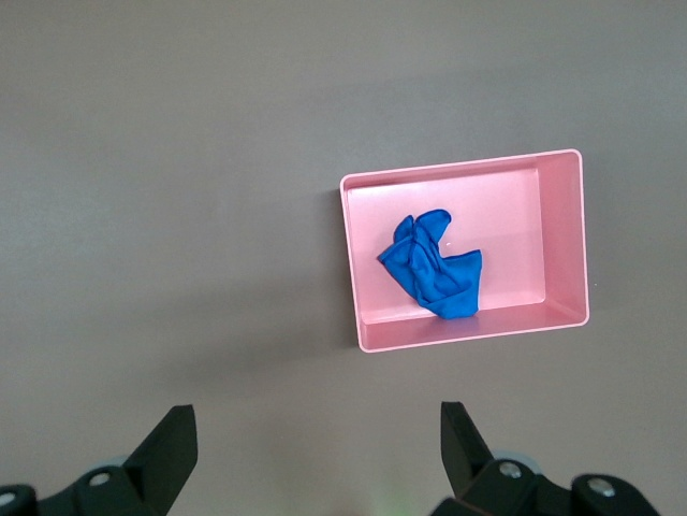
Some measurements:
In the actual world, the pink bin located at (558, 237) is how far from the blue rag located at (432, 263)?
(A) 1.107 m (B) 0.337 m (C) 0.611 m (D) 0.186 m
(D) 0.186 m
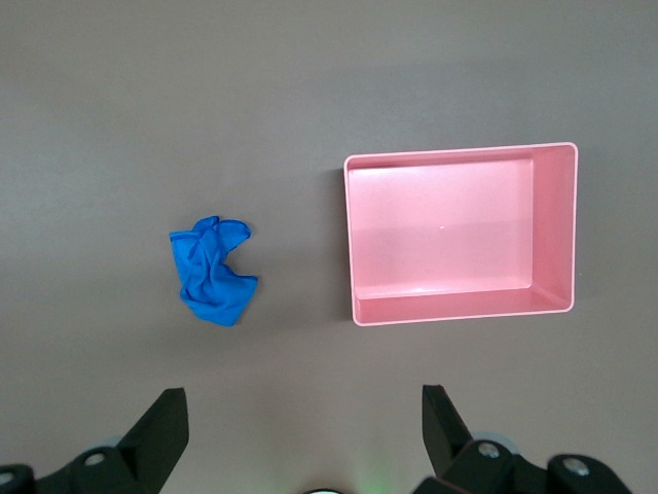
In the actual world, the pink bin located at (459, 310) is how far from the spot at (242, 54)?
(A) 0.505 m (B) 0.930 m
(A) 0.505 m
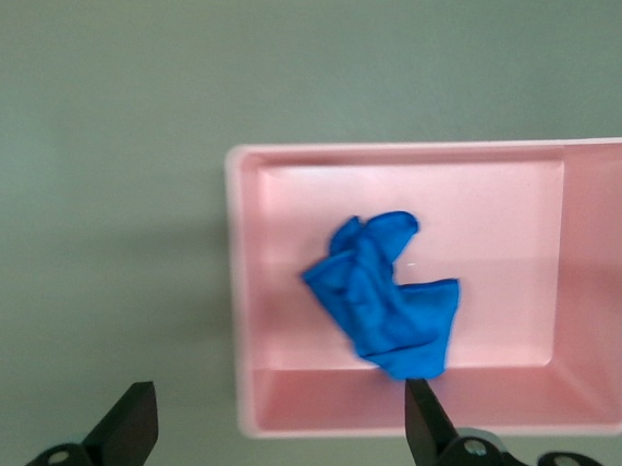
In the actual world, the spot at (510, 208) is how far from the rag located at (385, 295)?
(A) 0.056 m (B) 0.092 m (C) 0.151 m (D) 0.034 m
(C) 0.151 m
